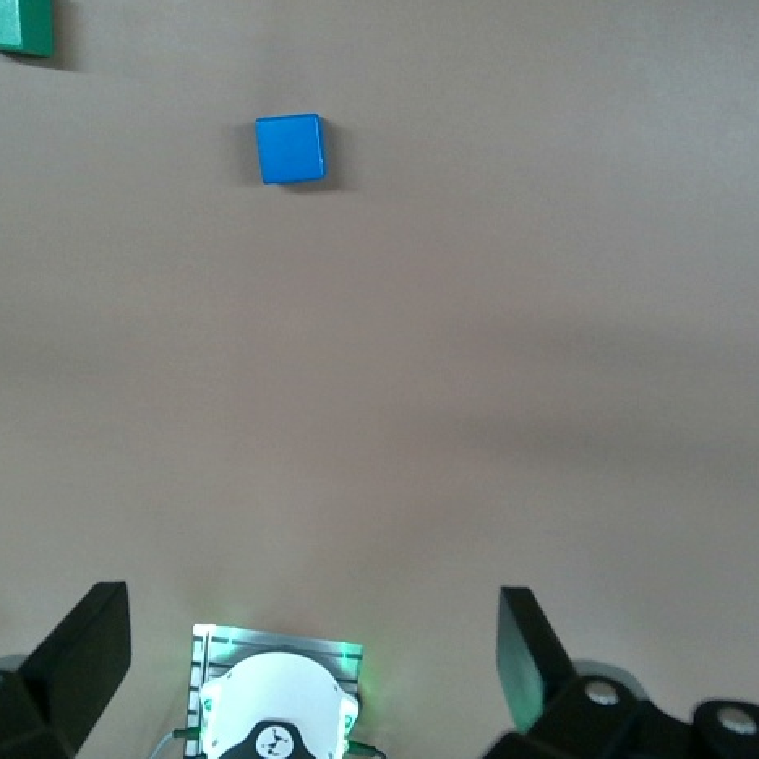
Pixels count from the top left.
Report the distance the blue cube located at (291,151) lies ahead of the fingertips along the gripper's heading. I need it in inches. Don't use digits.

fourteen inches

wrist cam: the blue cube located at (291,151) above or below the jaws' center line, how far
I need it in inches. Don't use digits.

up: eight inches

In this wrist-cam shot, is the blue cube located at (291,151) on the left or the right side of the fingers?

left

